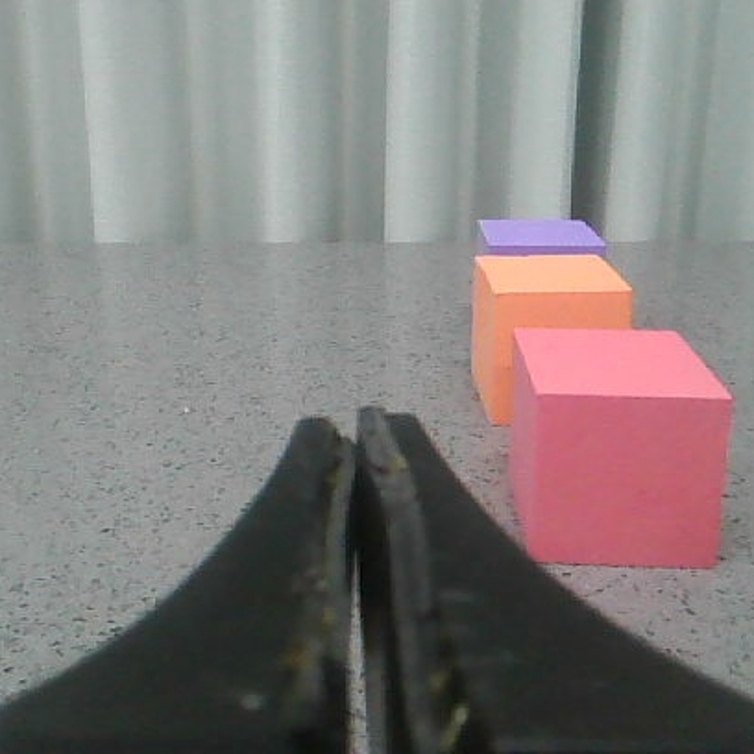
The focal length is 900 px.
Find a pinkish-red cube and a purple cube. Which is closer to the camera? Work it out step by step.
Pinkish-red cube: pixel (623, 416), depth ≈ 28.4 cm
Purple cube: pixel (501, 235), depth ≈ 49.4 cm
Comparison: 28.4 < 49.4
Closer to the camera: pinkish-red cube
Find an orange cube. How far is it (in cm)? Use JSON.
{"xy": [522, 291], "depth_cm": 38.5}
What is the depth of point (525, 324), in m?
0.387
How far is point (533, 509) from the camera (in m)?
0.297
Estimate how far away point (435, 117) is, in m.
0.707
